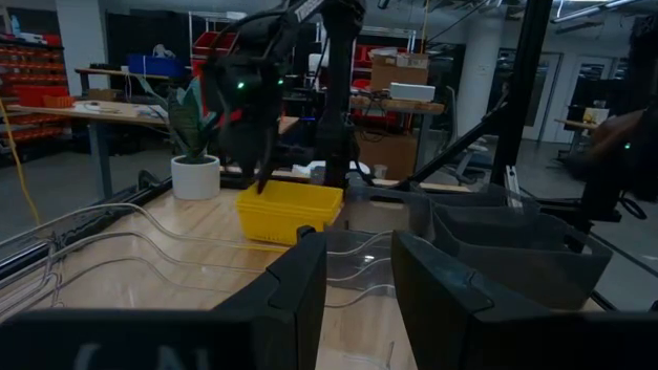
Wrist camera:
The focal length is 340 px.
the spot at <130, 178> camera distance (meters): 3.055
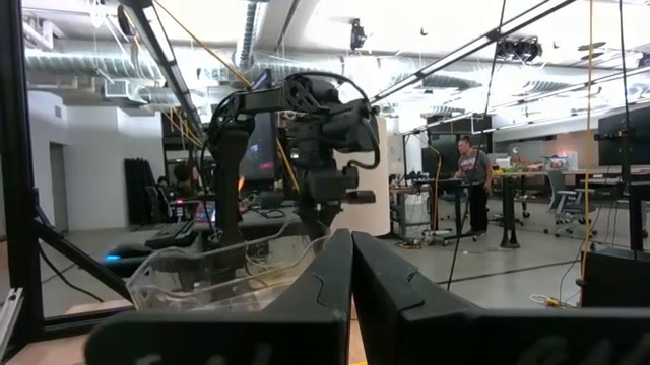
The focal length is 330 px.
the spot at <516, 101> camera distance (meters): 4.637
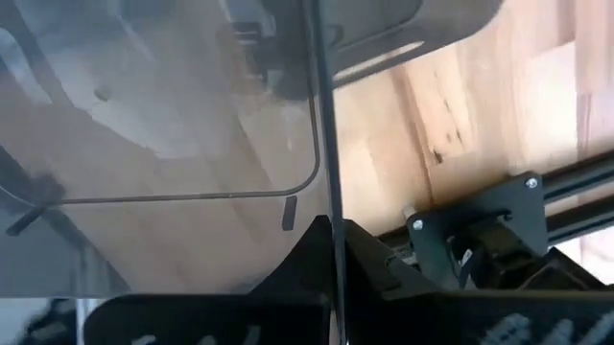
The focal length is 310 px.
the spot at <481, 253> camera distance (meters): 0.264
